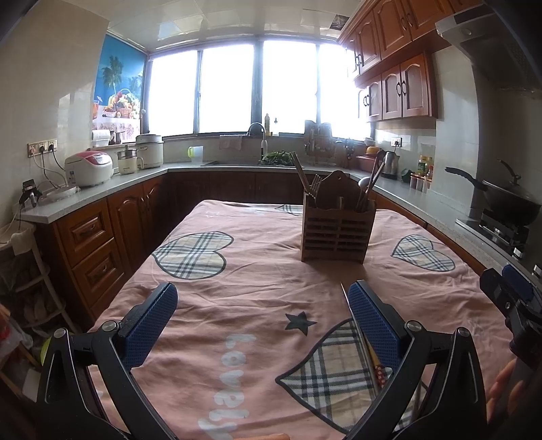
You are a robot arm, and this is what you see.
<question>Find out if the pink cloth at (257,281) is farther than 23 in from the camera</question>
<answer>no</answer>
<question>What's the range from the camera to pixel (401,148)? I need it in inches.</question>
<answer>57.0</answer>
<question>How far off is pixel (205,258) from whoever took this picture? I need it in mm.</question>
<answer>407</answer>
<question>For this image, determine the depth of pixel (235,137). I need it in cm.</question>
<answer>190.8</answer>
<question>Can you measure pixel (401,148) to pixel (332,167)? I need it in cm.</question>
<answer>68.8</answer>
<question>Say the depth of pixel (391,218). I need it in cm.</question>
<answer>66.7</answer>
